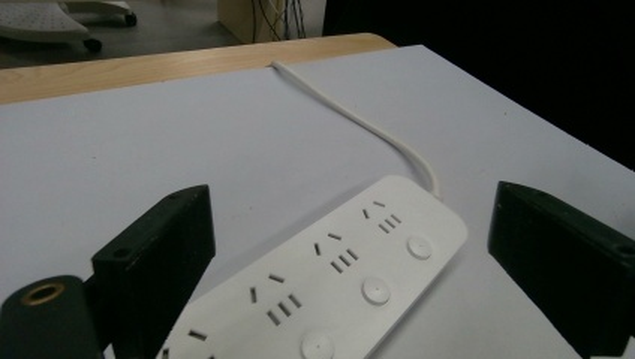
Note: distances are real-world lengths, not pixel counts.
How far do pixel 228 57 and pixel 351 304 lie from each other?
335 mm

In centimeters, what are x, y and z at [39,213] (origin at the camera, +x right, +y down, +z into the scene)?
(-16.7, 2.0, 19.4)

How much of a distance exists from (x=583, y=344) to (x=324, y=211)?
17.6 centimetres

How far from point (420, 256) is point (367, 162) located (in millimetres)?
117

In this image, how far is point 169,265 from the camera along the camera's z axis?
7.4 centimetres

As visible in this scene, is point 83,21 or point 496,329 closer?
point 496,329

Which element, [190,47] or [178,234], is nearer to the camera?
[178,234]

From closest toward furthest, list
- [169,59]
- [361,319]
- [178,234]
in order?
[178,234] < [361,319] < [169,59]

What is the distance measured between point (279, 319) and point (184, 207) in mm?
86

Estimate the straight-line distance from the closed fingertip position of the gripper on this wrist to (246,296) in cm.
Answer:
7.2

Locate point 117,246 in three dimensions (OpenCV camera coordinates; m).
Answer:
(-0.040, 0.013, 0.064)

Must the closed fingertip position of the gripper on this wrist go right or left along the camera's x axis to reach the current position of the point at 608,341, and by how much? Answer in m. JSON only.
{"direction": "right", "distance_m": 0.045}

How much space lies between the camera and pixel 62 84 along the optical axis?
302 mm

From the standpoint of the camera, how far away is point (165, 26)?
1704 millimetres

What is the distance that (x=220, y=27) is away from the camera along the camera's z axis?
1805 millimetres

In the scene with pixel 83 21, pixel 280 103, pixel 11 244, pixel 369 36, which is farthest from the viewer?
pixel 83 21

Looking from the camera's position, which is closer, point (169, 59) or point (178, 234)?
point (178, 234)

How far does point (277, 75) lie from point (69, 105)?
0.194 metres

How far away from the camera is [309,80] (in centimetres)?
36.5

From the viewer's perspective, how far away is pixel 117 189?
216 mm

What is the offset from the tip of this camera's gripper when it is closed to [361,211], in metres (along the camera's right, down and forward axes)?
(0.017, 0.012, 0.087)

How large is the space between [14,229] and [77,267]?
47 mm

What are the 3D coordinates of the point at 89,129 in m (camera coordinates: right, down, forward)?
(-0.177, -0.039, 0.249)

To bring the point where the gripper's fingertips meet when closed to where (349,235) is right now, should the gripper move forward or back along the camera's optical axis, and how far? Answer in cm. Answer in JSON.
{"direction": "forward", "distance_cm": 7.2}

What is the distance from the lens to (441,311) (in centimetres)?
19.6

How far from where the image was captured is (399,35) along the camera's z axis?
1005 millimetres

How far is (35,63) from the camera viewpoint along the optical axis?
4.164ft
